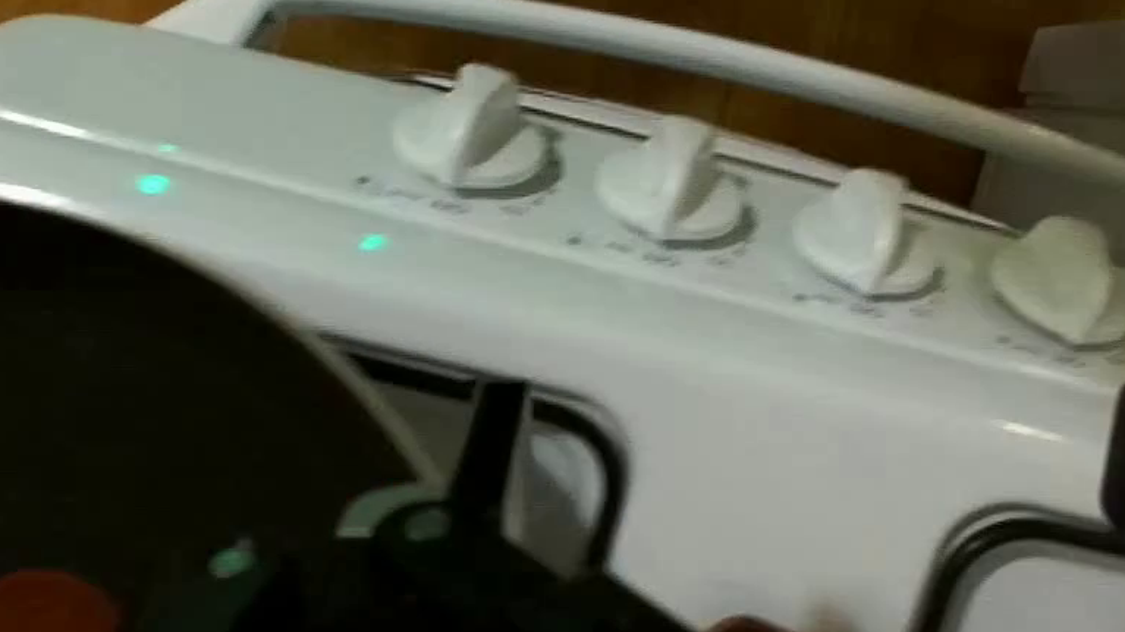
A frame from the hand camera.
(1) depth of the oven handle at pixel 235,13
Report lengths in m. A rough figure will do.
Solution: 0.44 meters.
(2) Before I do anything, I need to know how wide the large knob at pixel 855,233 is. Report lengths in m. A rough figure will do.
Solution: 0.03 meters.
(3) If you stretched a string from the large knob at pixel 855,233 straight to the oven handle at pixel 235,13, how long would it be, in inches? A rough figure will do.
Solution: 11 inches.
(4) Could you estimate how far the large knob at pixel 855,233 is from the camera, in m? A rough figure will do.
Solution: 0.35 meters.
